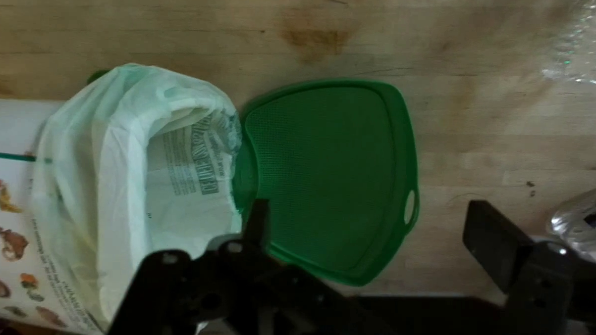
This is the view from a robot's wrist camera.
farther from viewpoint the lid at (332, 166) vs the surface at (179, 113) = The lid at (332, 166)
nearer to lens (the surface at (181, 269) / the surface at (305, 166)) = The surface at (181, 269)
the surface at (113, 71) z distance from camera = 294 mm
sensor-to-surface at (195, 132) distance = 367 mm
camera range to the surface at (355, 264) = 496 mm
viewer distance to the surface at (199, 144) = 383 mm
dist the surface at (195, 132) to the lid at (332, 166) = 165 mm
